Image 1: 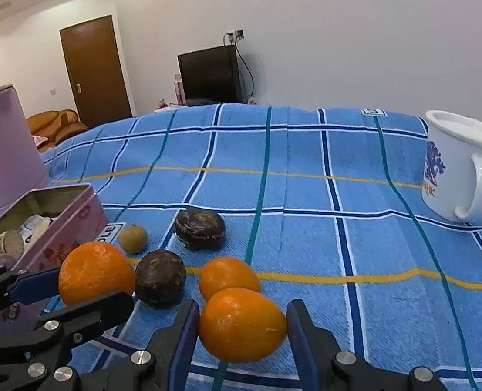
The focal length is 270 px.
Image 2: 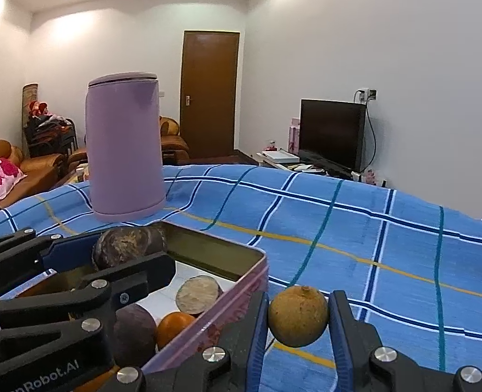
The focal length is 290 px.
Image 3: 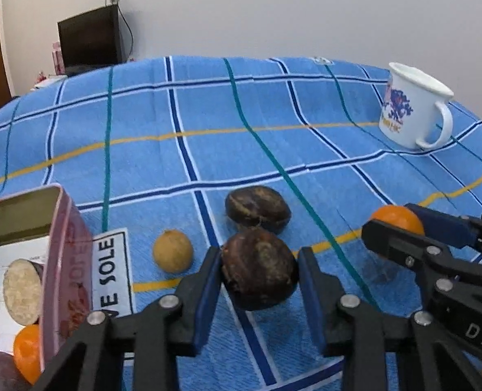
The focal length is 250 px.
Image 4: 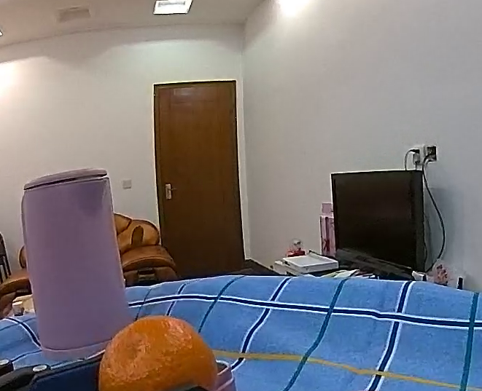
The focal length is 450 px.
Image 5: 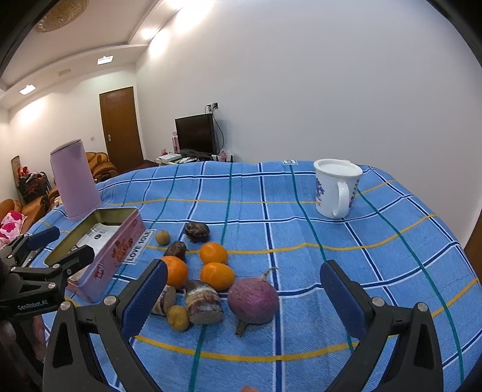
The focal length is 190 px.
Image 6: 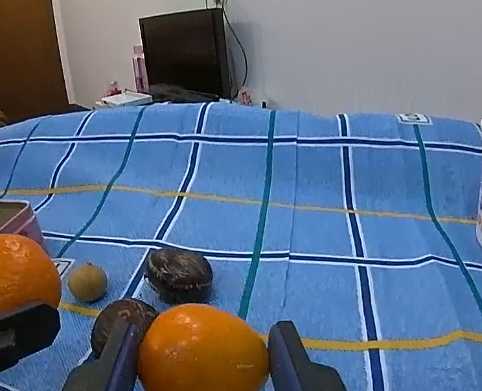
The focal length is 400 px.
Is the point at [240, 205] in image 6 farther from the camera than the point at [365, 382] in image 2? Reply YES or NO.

YES

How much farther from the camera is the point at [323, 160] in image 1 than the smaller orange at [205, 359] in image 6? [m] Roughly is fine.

0.22 m

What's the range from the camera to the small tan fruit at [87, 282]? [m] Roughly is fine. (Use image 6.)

0.24 m

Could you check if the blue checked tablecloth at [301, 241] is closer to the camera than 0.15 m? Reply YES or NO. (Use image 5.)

NO

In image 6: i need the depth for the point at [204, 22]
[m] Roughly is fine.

1.76 m

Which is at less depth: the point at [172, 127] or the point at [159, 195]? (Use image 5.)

the point at [159, 195]

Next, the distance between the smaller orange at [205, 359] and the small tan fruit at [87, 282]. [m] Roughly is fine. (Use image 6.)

0.16 m

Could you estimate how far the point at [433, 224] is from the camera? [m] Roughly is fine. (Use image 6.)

0.31 m

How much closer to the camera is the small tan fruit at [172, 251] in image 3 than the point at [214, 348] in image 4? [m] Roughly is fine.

0.34 m

